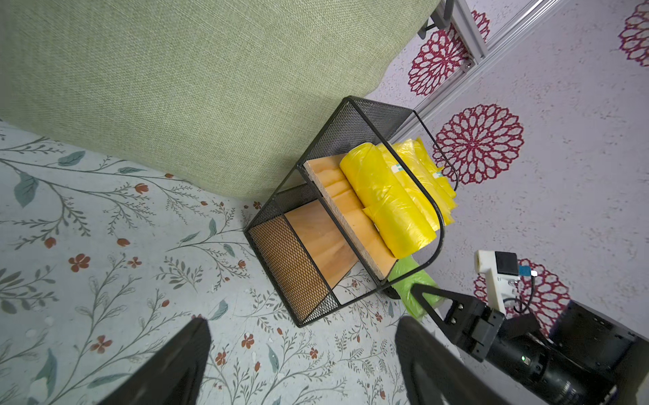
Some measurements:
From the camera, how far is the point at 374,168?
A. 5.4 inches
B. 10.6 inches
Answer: B
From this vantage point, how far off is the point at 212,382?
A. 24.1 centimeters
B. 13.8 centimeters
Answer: A
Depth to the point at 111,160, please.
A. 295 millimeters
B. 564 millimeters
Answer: A
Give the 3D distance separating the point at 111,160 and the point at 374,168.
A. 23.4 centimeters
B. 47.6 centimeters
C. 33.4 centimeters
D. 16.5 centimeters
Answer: C
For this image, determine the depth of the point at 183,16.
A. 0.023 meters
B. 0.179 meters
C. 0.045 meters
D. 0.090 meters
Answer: B
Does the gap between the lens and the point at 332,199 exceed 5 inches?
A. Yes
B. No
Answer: A
